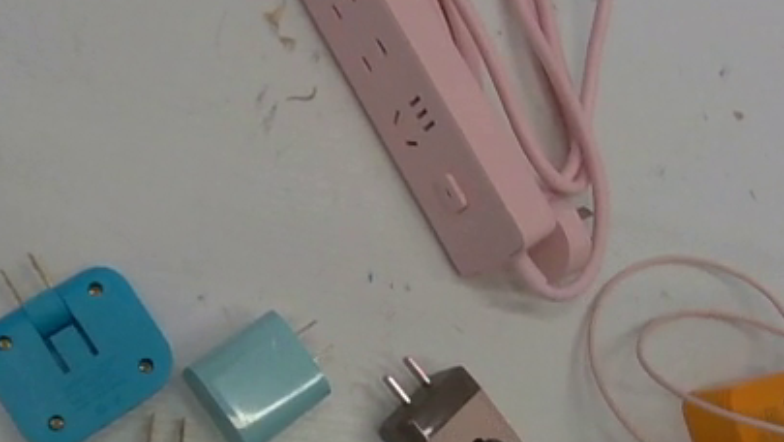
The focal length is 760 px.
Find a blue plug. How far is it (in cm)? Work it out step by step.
Pixel: (72, 359)
Endpoints: (34, 297), (115, 418)
Apparent span = √((115 − 34)² + (418 − 297)²) = 146 px
Actual span ≈ 5.5 cm
Distance = focal length × actual span / apparent span = 760 × 5.5 / 146 = 28.6 cm
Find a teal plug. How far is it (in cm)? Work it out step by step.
Pixel: (258, 382)
Endpoints: (212, 416), (307, 349)
Apparent span = √((307 − 212)² + (416 − 349)²) = 116 px
Actual span ≈ 4.5 cm
Distance = focal length × actual span / apparent span = 760 × 4.5 / 116 = 29.5 cm
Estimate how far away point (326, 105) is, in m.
0.353
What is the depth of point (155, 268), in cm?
31.6
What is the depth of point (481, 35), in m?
0.357
